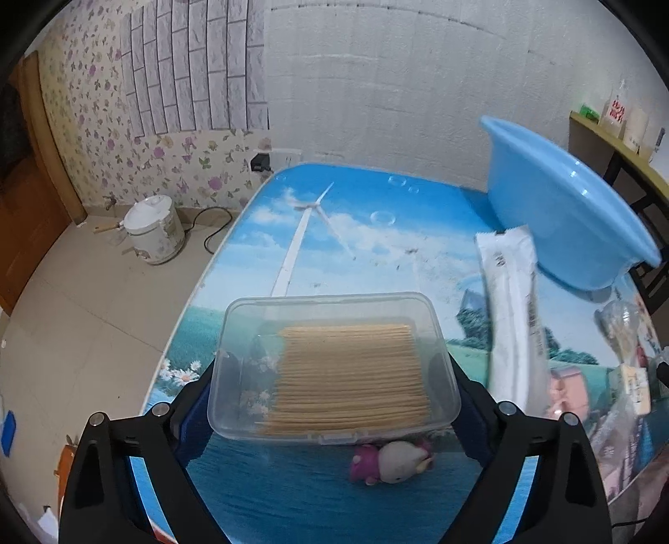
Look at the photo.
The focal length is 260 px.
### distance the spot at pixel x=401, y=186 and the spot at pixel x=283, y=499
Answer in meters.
Approx. 0.284m.

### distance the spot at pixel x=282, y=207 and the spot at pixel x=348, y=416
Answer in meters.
Approx. 0.189m.

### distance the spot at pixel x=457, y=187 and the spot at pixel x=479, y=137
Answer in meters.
Approx. 0.487m.

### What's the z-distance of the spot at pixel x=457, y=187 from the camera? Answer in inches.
Approx. 10.8in.

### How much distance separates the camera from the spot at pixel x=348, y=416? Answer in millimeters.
Approx. 82mm.

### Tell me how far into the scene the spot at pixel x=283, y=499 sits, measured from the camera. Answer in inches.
Approx. 3.3in.

